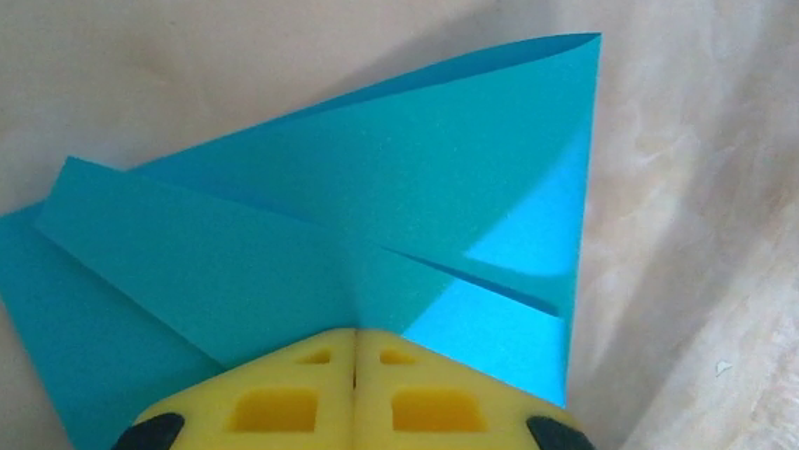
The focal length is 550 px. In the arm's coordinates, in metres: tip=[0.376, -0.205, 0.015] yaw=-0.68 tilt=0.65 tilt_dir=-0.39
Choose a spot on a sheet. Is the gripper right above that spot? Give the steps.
Sheet: at (373, 194)
Going straight down, the gripper lands at: (350, 353)
Gap right in the picture ≈ 0.004 m
Gap up in the picture ≈ 0.029 m
Picture right, in the arm's axes = (cos(yaw), sin(yaw)) = (cos(-0.68), sin(-0.68)) = (0.778, -0.629)
Picture up, in the arm's axes = (-sin(yaw), cos(yaw)) = (0.629, 0.778)
Move = gap right × picture right + gap up × picture up = 0.004 × (0.778, -0.629) + 0.029 × (0.629, 0.778) = (0.021, 0.020) m
New position = tip + move = (0.376, -0.205) + (0.021, 0.020) = (0.397, -0.185) m
Distance to move = √(0.021² + 0.020²) = 0.029 m
Lined up (within 0.02 m)? 0.029 ≥ 0.02, so no
